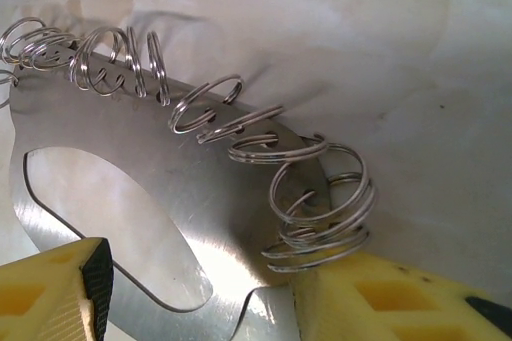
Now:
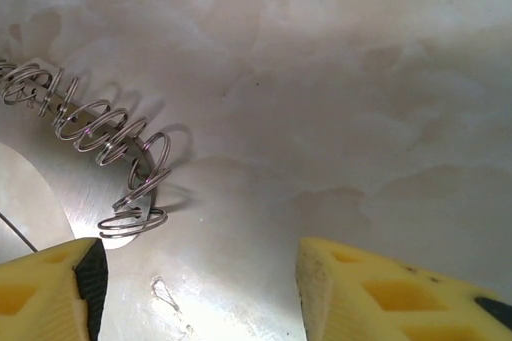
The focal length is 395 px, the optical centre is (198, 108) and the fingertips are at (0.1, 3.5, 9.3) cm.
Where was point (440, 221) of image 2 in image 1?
out of view
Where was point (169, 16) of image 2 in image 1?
out of view
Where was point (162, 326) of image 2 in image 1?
out of view
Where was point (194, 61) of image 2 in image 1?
[332, 64]
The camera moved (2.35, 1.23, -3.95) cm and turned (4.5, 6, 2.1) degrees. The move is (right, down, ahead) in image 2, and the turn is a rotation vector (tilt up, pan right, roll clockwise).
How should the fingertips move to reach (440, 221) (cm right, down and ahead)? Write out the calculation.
Same point in image 1: out of view, so can't triangulate
Depth ≈ 9.6 cm
Right of the camera ≈ 6.0 cm
Down from the camera ≈ 2.8 cm
From the fingertips = (right, down, depth) − fingertips = (6.0, 2.8, 9.6) − (0.1, 3.5, 9.3) = (5.9, -0.7, 0.3) cm
Between the fingers? no
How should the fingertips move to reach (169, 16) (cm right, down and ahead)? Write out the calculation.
Same point in image 1: out of view, so can't triangulate
Depth ≈ 14.7 cm
Right of the camera = (x − centre x) × depth / focal length = (169 − 198) × 14.7 / 395 = -1.1 cm
Down from the camera = (y − centre y) × depth / focal length = (16 − 108) × 14.7 / 395 = -3.4 cm
From the fingertips = (right, down, depth) − fingertips = (-1.1, -3.4, 14.7) − (0.1, 3.5, 9.3) = (-1.2, -6.9, 5.4) cm
Between the fingers? no
